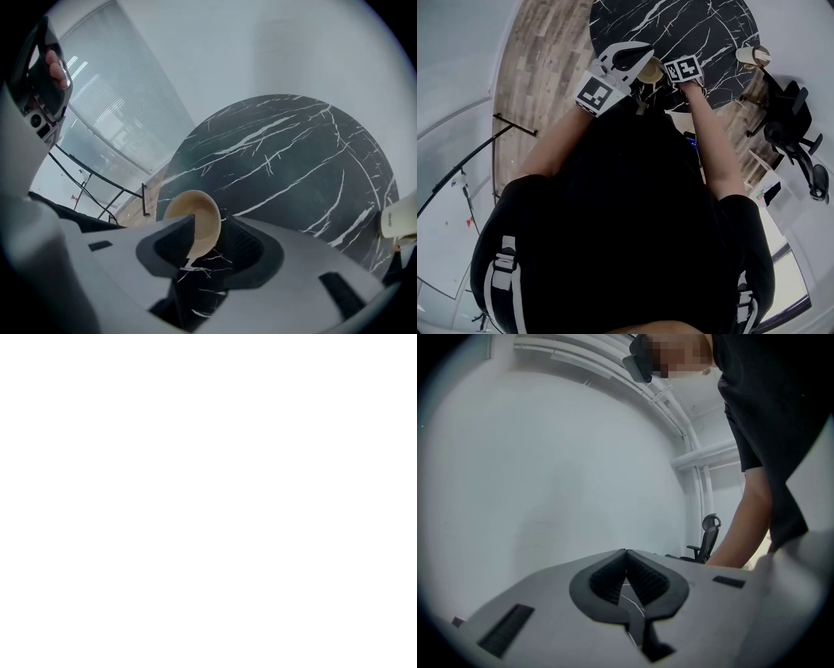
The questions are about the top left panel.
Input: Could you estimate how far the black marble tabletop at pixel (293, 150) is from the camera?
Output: 0.194 m
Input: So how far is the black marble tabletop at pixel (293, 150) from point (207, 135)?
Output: 0.270 m
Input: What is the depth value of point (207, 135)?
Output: 0.343 m
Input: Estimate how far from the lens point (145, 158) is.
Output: 1.364 m
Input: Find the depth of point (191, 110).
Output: 1.183 m
